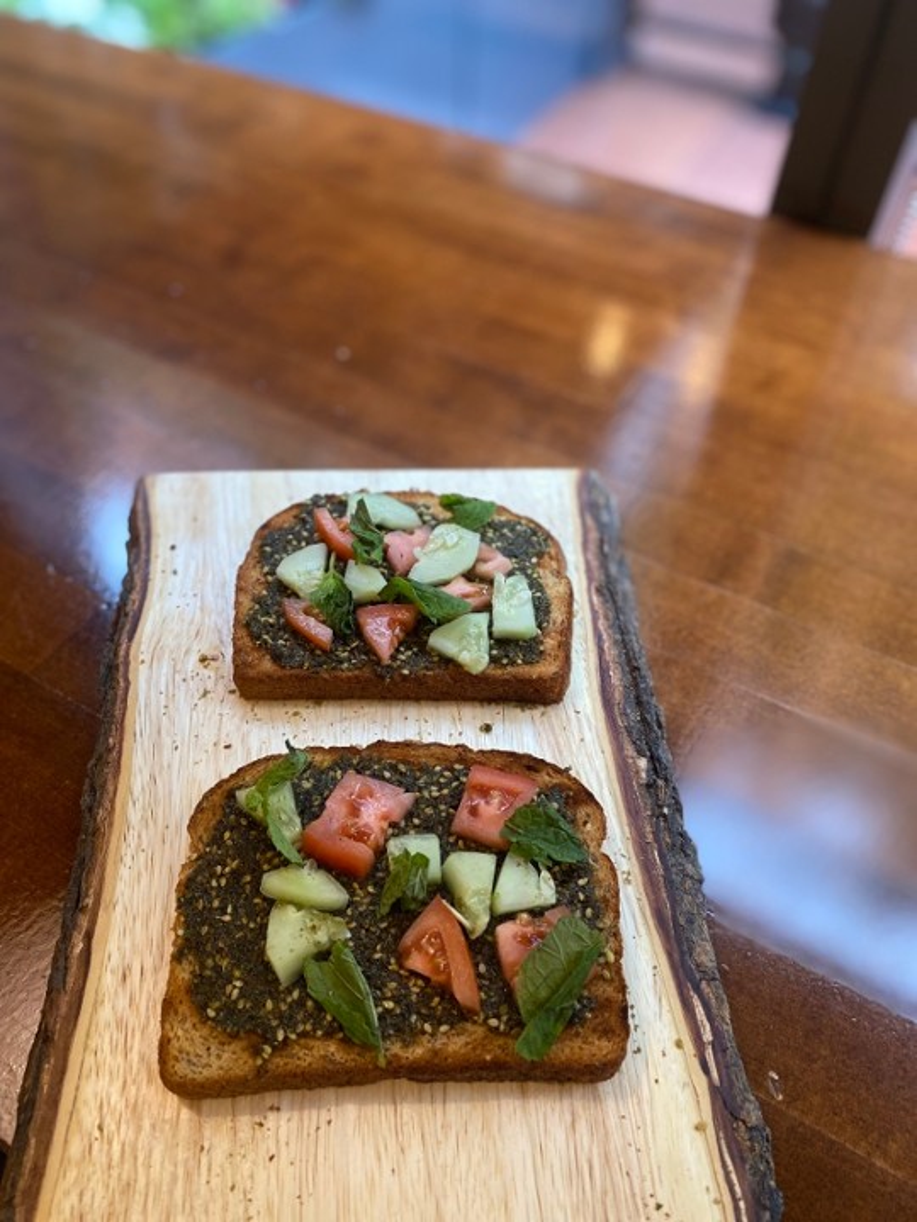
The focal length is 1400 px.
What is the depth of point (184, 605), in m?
0.47
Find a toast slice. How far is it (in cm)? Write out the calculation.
Position in the image: (411, 1010)
Edges: (170, 966), (618, 925)
Size in the image = √((618 - 170)² + (966 - 925)²) = 450 px
Real size ≈ 11.9 cm
Distance from the camera = focal length · real size / size in the image = 1400 · 11.9 / 450 = 37.0 cm
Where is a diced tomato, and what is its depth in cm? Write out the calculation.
Position in the image: (442, 954)
Edges: (420, 915), (476, 1014)
Size in the image = √((476 - 420)² + (1014 - 915)²) = 114 px
Real size ≈ 3.0 cm
Distance from the camera = focal length · real size / size in the image = 1400 · 3.0 / 114 = 36.8 cm
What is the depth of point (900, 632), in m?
0.50
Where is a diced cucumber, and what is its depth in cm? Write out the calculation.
Position in the image: (304, 886)
Edges: (262, 878), (348, 896)
Size in the image = √((348 - 262)² + (896 - 878)²) = 88 px
Real size ≈ 2.4 cm
Distance from the camera = focal length · real size / size in the image = 1400 · 2.4 / 88 = 38.2 cm
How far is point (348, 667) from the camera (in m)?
0.44
